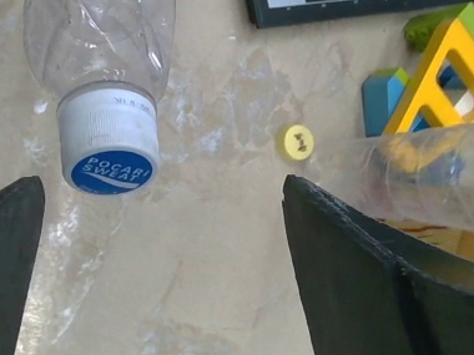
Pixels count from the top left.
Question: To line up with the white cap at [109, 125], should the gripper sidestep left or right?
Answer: Left

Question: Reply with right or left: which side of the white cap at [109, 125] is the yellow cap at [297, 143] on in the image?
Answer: Right

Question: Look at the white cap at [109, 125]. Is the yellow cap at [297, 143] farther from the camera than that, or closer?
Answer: Farther

